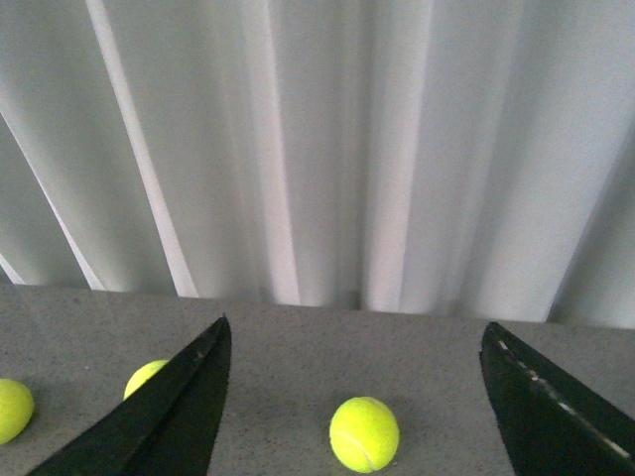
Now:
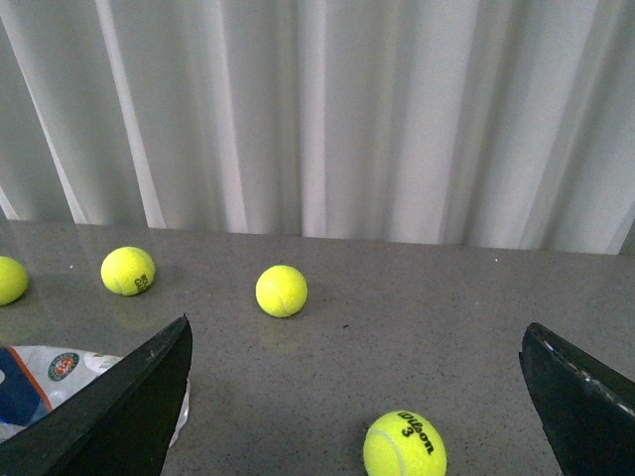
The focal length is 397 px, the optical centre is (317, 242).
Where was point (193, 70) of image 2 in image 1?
[230, 117]
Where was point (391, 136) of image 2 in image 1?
[494, 194]
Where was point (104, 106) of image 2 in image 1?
[116, 160]
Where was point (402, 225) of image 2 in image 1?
[496, 297]
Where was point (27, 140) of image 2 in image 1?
[25, 199]
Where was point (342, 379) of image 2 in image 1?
out of view
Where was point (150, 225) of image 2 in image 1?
[179, 293]
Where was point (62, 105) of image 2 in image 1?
[62, 164]
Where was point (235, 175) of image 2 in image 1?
[286, 244]
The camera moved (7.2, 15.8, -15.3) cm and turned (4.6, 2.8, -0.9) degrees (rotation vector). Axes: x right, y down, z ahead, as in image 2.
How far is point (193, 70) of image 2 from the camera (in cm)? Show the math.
Same point in image 1: (230, 117)
Lens distortion: small
With the camera's turn undone = (230, 117) rotated by (-4.6, -2.8, 0.9) degrees = (213, 149)
Shift in y = 149 - 70 = 79 px
Pixels from centre = 149 - 242 = -93 px
Depth = (focal length * move down - pixels from centre * move ahead) / shift = (397 * 15.8 - (-93) * (-15.3)) / 79 = (6272.6 - 1422.9) / 79 = 4849.7 / 79 = 61.4 cm
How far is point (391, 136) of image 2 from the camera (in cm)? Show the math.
Same point in image 1: (494, 194)
Lens distortion: small
With the camera's turn undone = (494, 194) rotated by (-4.6, -2.8, 0.9) degrees = (471, 229)
Shift in y = 229 - 136 = 93 px
Pixels from centre = 229 - 242 = -13 px
Depth = (focal length * move down - pixels from centre * move ahead) / shift = (397 * 15.8 - (-13) * (-15.3)) / 93 = (6272.6 - 198.9) / 93 = 6073.7 / 93 = 65.3 cm
